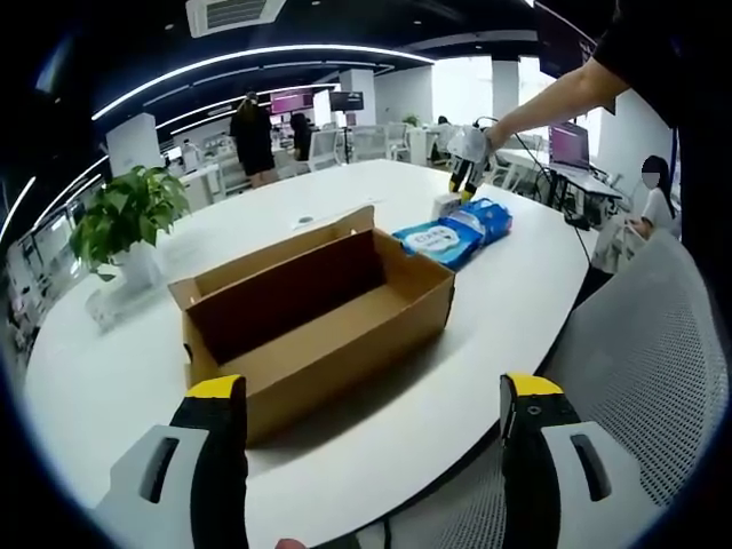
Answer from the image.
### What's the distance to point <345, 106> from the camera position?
324.2 cm

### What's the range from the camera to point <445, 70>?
399.8 cm

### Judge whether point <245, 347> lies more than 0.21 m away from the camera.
yes

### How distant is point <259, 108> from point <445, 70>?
454.8 cm

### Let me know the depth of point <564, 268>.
39.0 cm

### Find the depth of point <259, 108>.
206.8 cm

